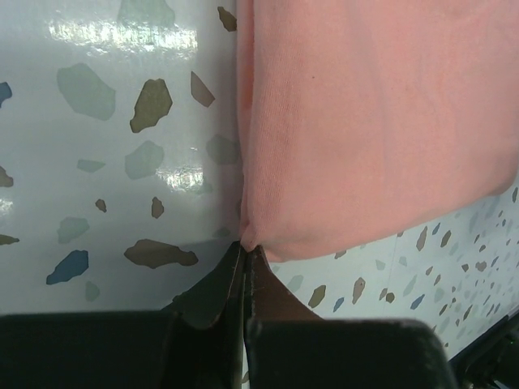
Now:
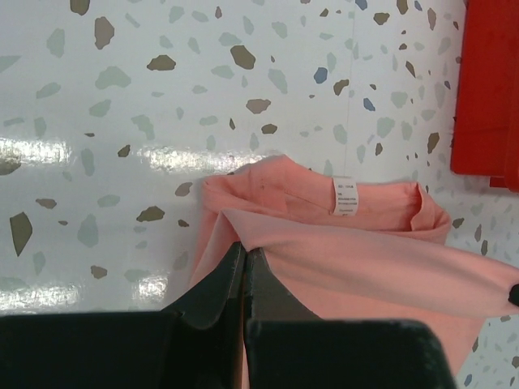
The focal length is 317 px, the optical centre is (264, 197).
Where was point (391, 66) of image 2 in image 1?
out of view
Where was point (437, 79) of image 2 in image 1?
out of view
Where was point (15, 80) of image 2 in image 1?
out of view
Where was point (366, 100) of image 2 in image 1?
out of view
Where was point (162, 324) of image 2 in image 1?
on the gripper
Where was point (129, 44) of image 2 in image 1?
out of view
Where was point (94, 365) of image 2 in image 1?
on the gripper
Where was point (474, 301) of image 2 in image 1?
out of view
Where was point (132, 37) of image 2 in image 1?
out of view
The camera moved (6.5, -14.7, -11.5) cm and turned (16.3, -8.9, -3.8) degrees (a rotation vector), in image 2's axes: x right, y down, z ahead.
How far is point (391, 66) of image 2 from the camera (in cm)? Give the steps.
Same point in image 1: out of view, so can't triangulate
Depth ≈ 30.0 cm
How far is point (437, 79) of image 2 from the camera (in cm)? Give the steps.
Same point in image 1: out of view, so can't triangulate
Depth ≈ 32.5 cm
